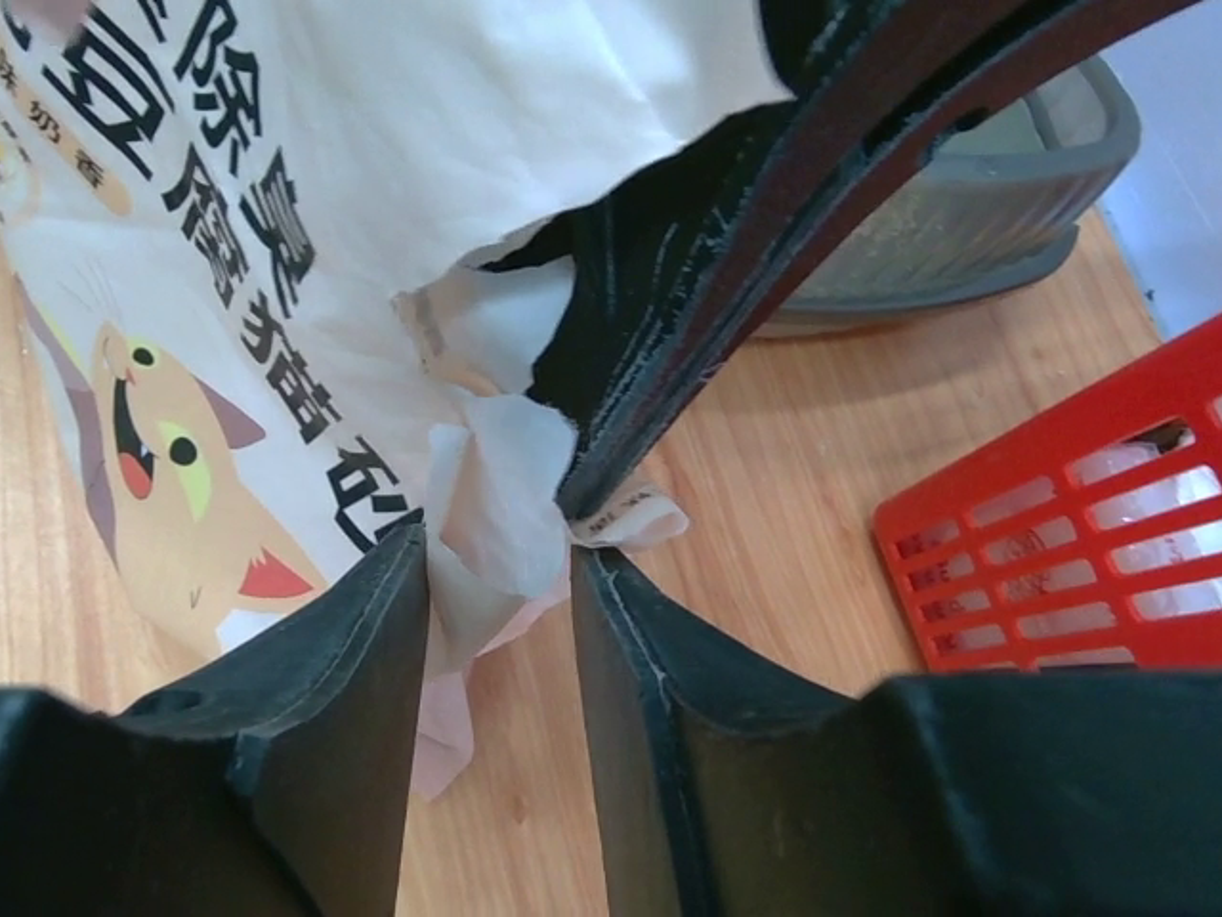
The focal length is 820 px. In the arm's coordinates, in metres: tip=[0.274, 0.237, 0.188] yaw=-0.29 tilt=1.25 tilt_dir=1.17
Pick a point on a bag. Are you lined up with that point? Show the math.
Bag: pixel (270, 163)
Going straight down, the gripper lands at: (353, 656)
Gap right in the image ≈ -0.042 m
Gap up in the image ≈ 0.052 m
Image right, in the arm's axes = (cos(yaw), sin(yaw)) = (cos(-0.29), sin(-0.29)) = (0.958, -0.286)
Image up, in the arm's axes = (-sin(yaw), cos(yaw)) = (0.286, 0.958)
Move = gap right × image right + gap up × image up = -0.042 × (0.958, -0.286) + 0.052 × (0.286, 0.958) = (-0.025, 0.062) m
New position = tip + move = (0.274, 0.237) + (-0.025, 0.062) = (0.249, 0.299) m
Distance to move = √((-0.025)² + 0.062²) = 0.067 m
Lined up (within 0.02 m)? 0.067 ≥ 0.02, so no
